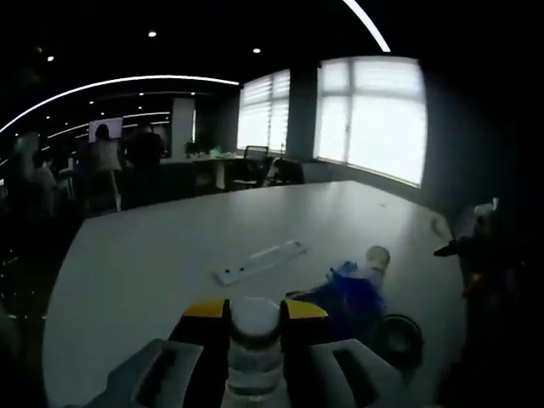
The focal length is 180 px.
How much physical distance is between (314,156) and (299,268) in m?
2.71

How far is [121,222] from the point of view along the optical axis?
1.921 feet

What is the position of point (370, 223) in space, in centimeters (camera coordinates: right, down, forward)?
(42.1, 3.7, 63.3)

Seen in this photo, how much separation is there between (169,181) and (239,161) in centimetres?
226.3

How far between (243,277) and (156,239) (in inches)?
12.69

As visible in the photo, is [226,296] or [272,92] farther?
[272,92]

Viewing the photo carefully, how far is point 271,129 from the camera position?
3442 mm

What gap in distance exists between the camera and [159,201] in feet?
2.83

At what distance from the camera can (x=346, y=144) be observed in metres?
2.35

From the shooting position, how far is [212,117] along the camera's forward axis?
16.033ft

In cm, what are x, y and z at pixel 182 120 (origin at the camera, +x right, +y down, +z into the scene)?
(-239.1, -275.5, 438.1)

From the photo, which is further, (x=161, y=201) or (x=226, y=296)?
(x=161, y=201)

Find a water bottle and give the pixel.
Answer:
[253, 340]

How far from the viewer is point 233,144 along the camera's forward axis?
14.454ft

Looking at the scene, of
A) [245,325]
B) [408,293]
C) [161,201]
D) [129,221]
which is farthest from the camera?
[161,201]

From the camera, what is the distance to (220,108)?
4.64 meters

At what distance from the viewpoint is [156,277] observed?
34.9 cm

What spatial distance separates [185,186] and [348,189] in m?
1.02
